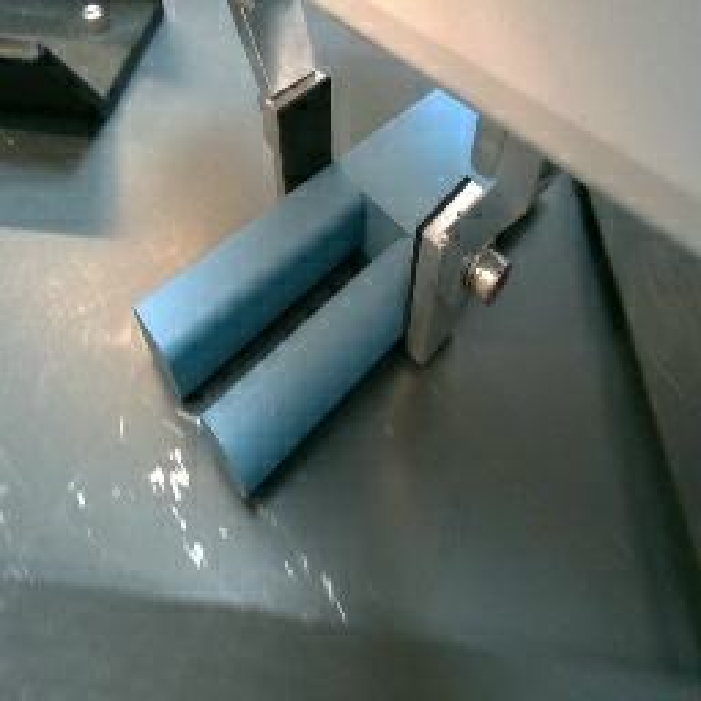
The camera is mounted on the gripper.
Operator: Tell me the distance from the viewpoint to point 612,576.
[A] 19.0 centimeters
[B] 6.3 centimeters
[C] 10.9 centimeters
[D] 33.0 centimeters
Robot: C
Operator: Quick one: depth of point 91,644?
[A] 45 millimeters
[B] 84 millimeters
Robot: B
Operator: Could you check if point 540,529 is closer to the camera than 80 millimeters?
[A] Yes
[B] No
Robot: B
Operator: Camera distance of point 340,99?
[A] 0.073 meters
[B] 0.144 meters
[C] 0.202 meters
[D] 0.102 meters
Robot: C
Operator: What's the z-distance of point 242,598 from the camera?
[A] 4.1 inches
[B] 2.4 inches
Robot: A
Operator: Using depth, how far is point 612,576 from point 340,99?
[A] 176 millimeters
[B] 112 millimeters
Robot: A
